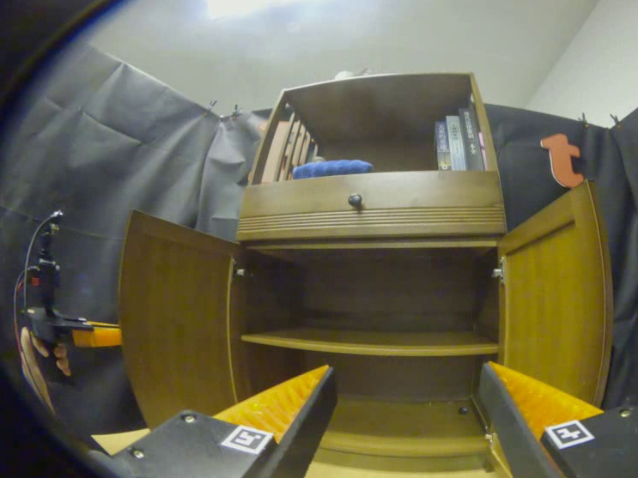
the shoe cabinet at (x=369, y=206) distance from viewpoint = 510 millimetres
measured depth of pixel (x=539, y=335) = 239 millimetres
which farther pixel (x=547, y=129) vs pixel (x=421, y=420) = pixel (x=547, y=129)
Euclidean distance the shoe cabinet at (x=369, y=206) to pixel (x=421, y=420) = 642 millimetres
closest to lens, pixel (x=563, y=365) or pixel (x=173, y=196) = pixel (x=563, y=365)
